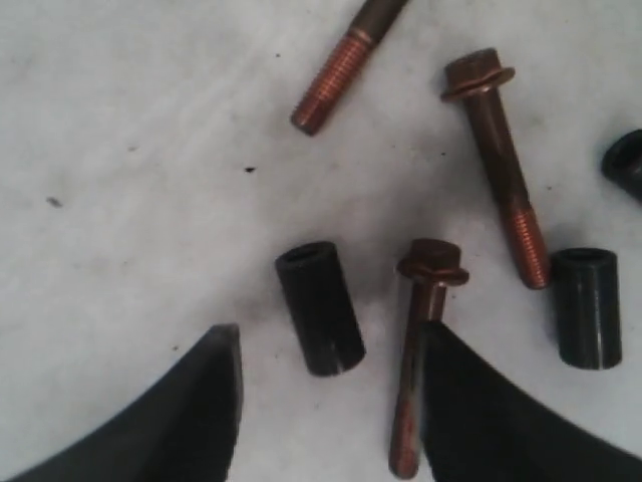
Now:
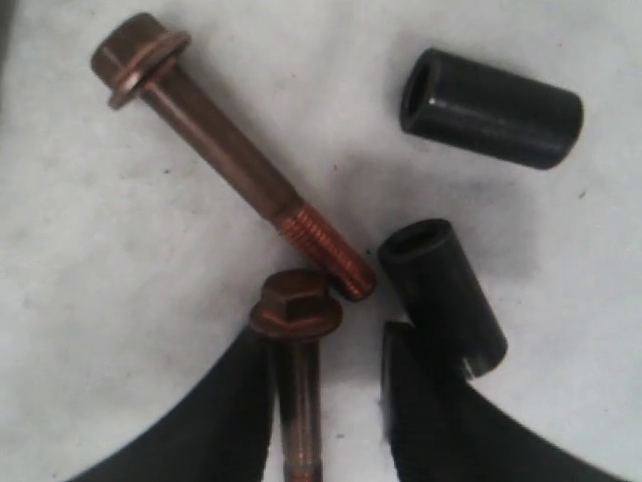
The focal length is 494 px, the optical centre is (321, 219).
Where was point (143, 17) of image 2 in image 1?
[494, 51]
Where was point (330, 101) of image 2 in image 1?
[560, 143]
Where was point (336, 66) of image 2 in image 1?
[572, 121]
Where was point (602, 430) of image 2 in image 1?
out of view
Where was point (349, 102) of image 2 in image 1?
[571, 148]
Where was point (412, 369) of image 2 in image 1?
on the gripper
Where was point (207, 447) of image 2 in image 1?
on the gripper
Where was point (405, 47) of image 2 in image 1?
[617, 124]
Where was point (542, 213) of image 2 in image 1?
out of view
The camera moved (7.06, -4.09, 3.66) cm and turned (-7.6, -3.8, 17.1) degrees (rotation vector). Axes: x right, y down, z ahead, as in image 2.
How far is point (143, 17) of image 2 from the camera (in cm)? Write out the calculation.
In image 1: (494, 51)
Lens distortion: small
With the camera's turn undone = (494, 51) rotated by (7.6, 3.8, -17.1) degrees = (471, -84)
Disparity in x = 471 - 143 = 328 px
Pixels from centre = 471 - 321 = 150 px
Depth = (focal length * move right - pixels from centre * move ahead) / disparity = (494 * 7.06 - 150 * 3.66) / 328 = (3487.64 - 549) / 328 = 2938.64 / 328 = 9.0 cm
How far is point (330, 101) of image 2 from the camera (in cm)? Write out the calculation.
In image 1: (560, 143)
Lens distortion: small
With the camera's turn undone = (560, 143) rotated by (7.6, 3.8, -17.1) degrees = (566, -7)
Disparity in x = 566 - 330 = 236 px
Pixels from centre = 566 - 321 = 245 px
Depth = (focal length * move right - pixels from centre * move ahead) / disparity = (494 * 7.06 - 245 * 3.66) / 236 = (3487.64 - 896.7) / 236 = 2590.94 / 236 = 11.0 cm
